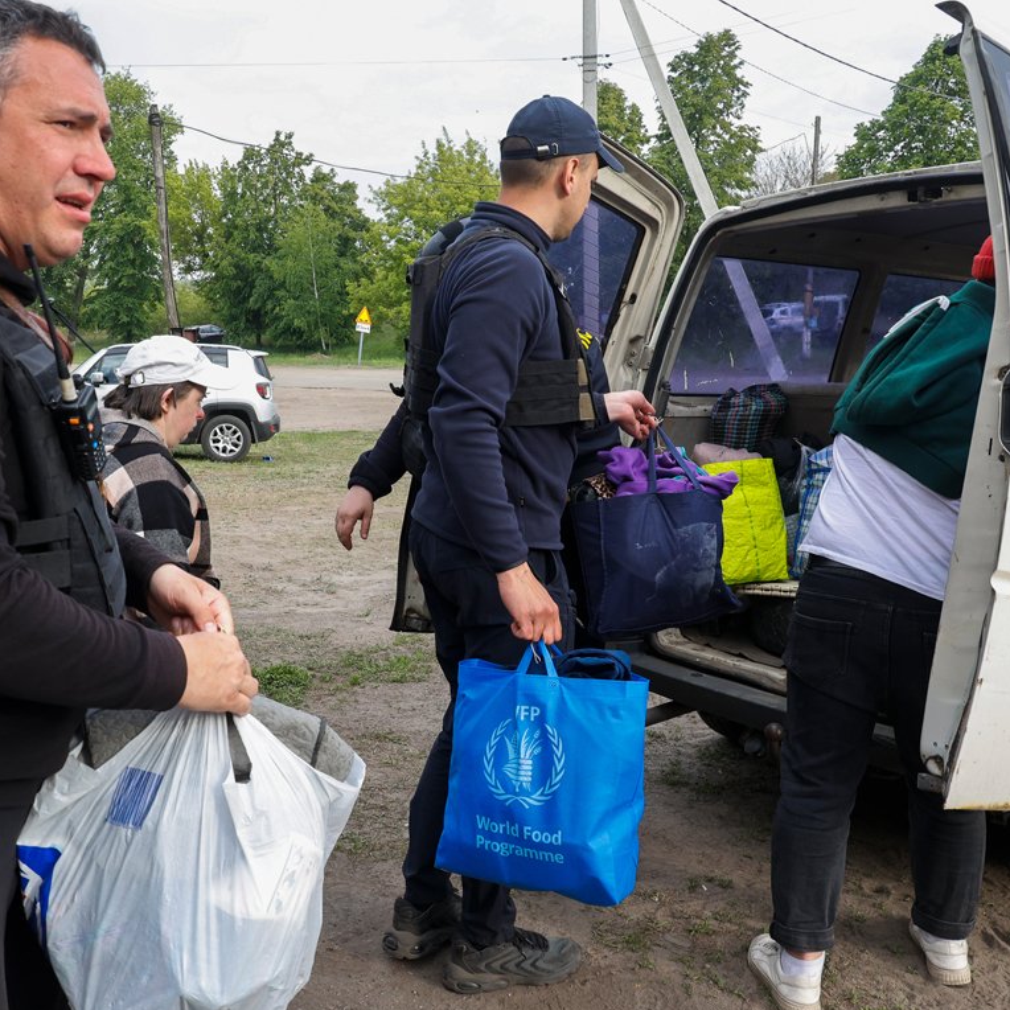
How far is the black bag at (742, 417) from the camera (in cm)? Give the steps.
Edge pixels: (709, 416), (784, 416)
Actual size: about 31.5 cm
Size in the image = 784 - 709 = 75 px
Focal length: about 1200 px
Distance from the camera = focal length * actual size / size in the image = 1200 * 31.5 / 75 = 504.0 cm
